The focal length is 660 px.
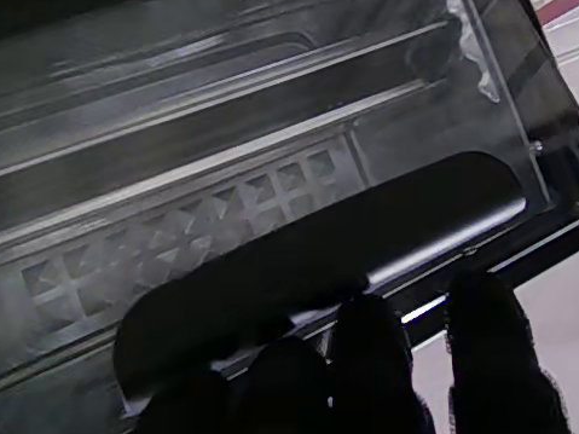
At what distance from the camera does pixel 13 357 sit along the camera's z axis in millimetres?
219

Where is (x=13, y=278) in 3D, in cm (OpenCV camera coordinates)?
(-7.8, 1.7, 21.8)

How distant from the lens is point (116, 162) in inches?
8.80

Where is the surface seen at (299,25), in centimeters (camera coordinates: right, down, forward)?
(0.4, -6.8, 23.4)

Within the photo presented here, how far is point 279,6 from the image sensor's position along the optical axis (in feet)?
0.763

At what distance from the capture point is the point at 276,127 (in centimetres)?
23.3

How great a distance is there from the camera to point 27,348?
8.64 inches

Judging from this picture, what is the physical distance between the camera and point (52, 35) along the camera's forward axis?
8.61 inches

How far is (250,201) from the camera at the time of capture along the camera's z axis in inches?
9.11

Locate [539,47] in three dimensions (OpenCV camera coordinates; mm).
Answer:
(100, -68, 248)

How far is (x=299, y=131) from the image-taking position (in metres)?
0.235

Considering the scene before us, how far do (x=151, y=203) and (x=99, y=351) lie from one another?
0.046m

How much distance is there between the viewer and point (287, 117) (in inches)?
9.21

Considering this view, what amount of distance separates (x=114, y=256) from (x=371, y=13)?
0.121m

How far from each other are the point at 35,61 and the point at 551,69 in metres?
0.184
